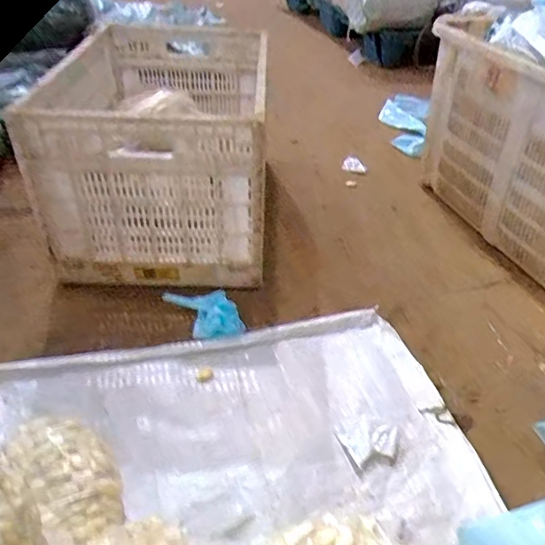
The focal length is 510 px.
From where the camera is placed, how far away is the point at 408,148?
1420 millimetres

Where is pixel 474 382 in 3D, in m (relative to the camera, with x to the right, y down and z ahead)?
(0.305, 0.166, 0.761)

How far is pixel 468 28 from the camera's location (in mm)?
1056

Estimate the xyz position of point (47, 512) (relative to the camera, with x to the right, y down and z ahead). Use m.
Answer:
(-0.232, 0.248, 0.528)

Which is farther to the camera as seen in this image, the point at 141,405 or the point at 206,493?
the point at 141,405

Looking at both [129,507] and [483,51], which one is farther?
[483,51]

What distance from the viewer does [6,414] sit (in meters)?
0.694

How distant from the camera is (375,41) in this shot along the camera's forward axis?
198.9 centimetres

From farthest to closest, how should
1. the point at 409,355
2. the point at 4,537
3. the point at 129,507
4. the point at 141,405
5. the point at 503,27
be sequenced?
the point at 503,27 → the point at 409,355 → the point at 141,405 → the point at 129,507 → the point at 4,537

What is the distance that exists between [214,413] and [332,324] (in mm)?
247

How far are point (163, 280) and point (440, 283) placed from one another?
0.506 m

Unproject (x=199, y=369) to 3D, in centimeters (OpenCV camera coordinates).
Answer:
(-10.7, 14.3, 75.5)

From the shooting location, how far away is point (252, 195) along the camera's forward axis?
0.798m

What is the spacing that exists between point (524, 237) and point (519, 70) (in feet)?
0.965

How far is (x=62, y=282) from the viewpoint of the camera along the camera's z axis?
0.871 meters

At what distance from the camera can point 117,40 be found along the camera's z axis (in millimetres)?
1026

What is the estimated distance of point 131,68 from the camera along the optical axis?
1.076 metres

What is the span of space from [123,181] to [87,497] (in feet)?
1.474

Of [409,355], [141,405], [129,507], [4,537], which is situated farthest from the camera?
[409,355]

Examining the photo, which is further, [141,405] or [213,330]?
[213,330]

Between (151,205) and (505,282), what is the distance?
64.0 cm

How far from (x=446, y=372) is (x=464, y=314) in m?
0.150

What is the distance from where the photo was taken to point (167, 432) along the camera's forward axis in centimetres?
66.5
